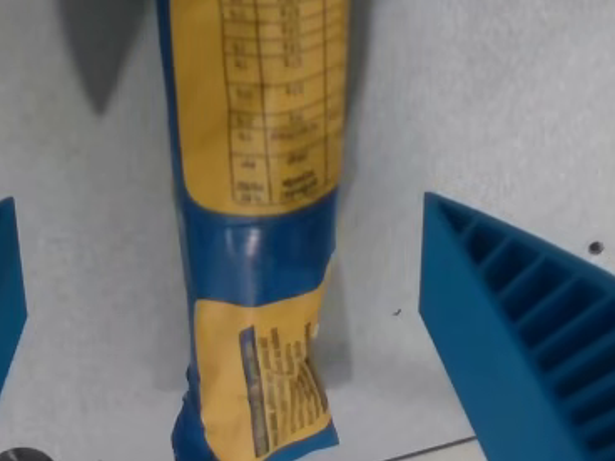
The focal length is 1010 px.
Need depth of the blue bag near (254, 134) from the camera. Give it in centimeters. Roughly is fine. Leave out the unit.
19
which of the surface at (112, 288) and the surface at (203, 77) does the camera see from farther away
surface at (112, 288)
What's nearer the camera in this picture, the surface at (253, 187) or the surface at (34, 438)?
surface at (253, 187)
